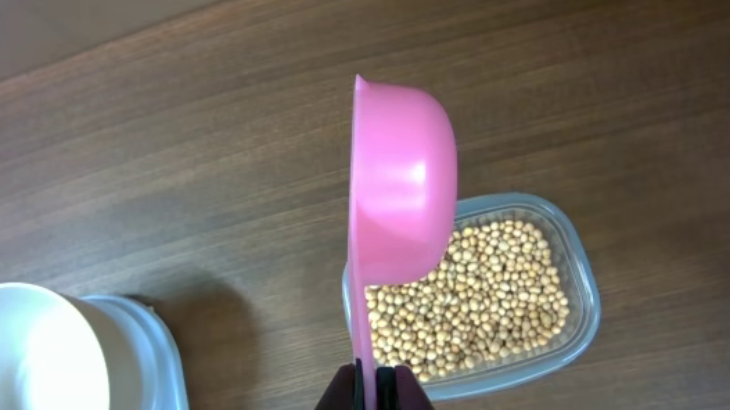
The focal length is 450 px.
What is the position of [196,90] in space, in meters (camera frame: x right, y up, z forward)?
(-0.165, 0.111, 0.447)

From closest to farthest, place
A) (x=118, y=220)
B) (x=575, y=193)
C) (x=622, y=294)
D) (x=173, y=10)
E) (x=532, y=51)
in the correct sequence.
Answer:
(x=622, y=294)
(x=575, y=193)
(x=532, y=51)
(x=118, y=220)
(x=173, y=10)

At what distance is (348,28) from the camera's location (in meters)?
0.433

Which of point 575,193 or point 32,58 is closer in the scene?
point 575,193

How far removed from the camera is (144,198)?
0.429 meters

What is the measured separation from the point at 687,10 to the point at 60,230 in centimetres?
60.4

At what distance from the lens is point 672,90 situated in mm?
366

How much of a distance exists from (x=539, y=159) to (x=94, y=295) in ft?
1.320

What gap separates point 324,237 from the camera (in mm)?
389

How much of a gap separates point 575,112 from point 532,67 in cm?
5.5

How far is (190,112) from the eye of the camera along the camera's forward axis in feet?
1.450

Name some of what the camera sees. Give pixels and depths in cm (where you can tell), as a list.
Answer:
- beans (471,299): 31.2 cm
- pink scoop (402,182)

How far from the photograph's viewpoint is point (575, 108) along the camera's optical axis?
37.7cm

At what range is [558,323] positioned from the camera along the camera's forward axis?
299 millimetres

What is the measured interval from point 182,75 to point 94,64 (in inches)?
4.07

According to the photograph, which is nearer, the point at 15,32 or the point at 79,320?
the point at 79,320

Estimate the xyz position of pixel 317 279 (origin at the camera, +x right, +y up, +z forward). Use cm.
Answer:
(-4.0, -6.3, 38.1)

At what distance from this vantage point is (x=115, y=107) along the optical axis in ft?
1.506
